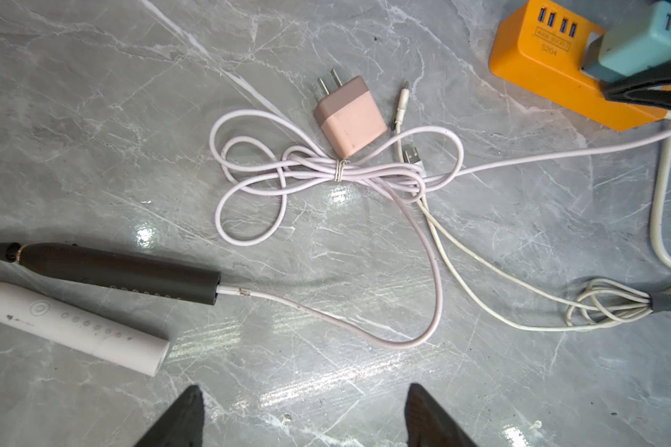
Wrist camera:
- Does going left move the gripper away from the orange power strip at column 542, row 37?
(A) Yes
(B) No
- (A) Yes
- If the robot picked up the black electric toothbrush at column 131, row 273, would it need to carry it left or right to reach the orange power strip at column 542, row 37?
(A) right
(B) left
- (A) right
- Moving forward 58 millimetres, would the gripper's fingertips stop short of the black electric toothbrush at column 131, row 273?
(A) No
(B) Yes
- (B) Yes
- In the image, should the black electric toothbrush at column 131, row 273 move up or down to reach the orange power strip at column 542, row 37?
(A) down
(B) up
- (B) up
